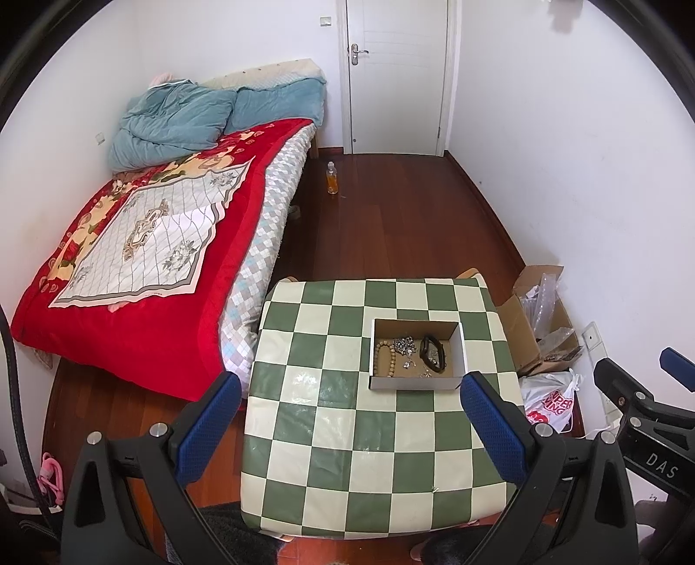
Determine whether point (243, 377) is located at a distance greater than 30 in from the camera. no
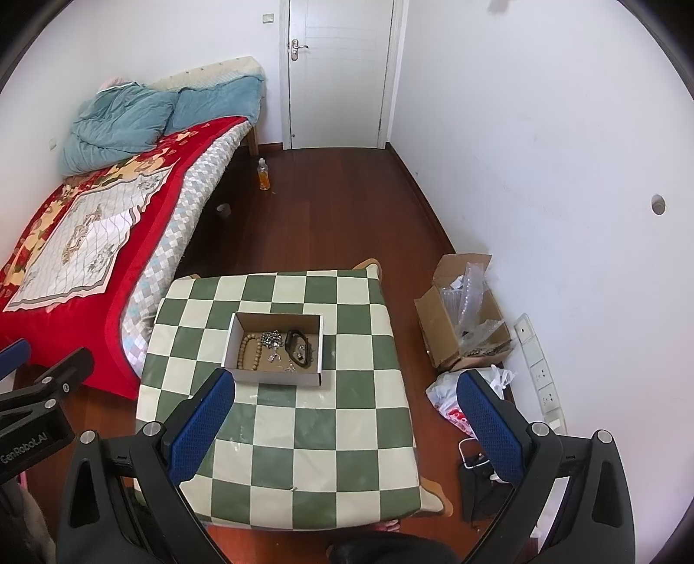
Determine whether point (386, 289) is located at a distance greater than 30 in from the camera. yes
